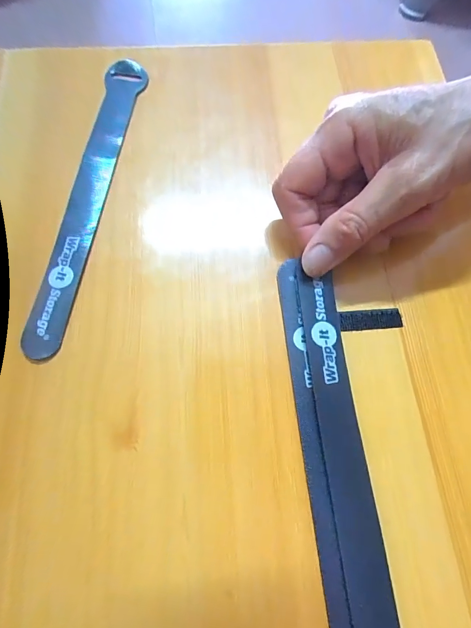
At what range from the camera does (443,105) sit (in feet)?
0.516

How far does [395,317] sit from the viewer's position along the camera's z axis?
0.191 metres

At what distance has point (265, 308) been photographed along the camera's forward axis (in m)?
0.192

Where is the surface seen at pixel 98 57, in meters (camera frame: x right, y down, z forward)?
(-0.093, -0.175, 0.247)

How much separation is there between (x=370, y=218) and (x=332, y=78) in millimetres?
181

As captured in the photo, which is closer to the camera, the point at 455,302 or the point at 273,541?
the point at 273,541

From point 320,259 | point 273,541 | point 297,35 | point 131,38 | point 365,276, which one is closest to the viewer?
point 273,541

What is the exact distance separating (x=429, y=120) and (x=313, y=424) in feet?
0.475

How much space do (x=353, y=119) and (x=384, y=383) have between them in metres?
0.125

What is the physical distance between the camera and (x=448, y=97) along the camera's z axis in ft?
0.516

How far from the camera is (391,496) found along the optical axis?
0.158m

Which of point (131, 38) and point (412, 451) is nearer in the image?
point (412, 451)

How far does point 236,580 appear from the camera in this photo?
15.0 cm

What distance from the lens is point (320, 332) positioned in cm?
18.0

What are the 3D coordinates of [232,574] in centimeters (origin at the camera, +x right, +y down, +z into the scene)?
(-0.1, 10.9, 15.1)

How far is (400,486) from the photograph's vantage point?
160 millimetres

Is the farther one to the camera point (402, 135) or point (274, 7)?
point (274, 7)

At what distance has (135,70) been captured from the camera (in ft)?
0.784

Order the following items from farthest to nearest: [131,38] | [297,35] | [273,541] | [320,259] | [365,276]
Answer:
1. [297,35]
2. [131,38]
3. [365,276]
4. [320,259]
5. [273,541]

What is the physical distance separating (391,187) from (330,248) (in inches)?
1.46

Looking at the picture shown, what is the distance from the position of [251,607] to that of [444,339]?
153mm

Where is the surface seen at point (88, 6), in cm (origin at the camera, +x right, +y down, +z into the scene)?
(-43.9, -91.9, 107.9)

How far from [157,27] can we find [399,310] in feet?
4.502
